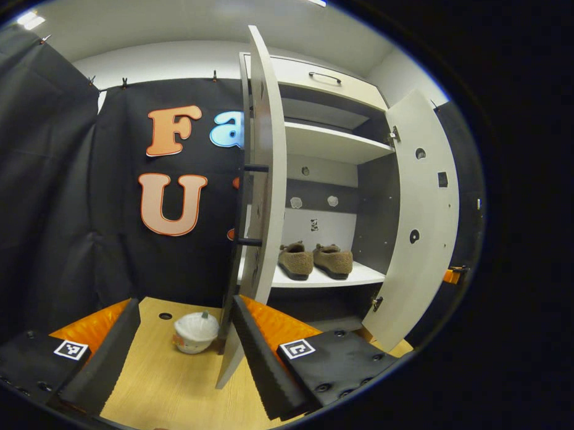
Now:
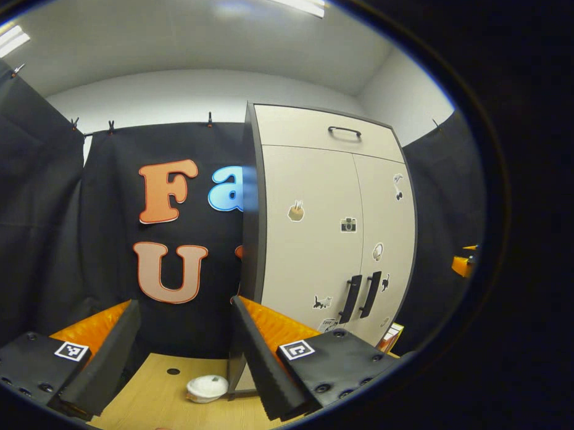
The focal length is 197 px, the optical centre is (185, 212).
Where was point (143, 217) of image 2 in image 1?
[150, 151]
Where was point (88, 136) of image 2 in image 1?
[103, 91]
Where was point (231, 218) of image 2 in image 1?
[230, 153]
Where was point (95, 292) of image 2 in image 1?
[99, 226]
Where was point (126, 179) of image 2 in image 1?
[136, 123]
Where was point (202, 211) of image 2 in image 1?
[203, 146]
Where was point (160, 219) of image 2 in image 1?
[165, 153]
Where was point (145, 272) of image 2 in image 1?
[148, 203]
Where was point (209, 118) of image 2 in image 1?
[214, 75]
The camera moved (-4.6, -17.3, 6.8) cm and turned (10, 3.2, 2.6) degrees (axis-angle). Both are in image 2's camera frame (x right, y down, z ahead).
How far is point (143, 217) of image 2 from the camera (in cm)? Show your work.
Same point in image 1: (150, 151)
Lens distortion: too large to triangulate
Depth by eye ≈ 85.8 cm
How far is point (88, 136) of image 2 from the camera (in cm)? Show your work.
Same point in image 1: (103, 91)
Lens distortion: too large to triangulate
Depth by eye ≈ 99.9 cm
